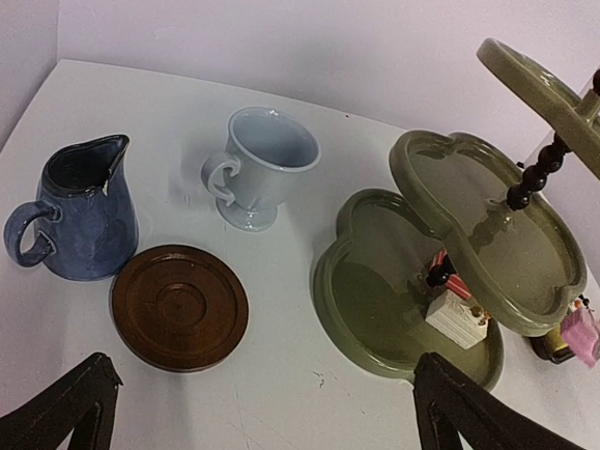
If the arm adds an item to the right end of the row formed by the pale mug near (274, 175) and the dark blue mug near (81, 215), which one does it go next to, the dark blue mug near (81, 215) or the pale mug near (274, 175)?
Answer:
the pale mug
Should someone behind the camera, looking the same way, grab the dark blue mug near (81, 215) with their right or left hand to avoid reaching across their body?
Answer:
left
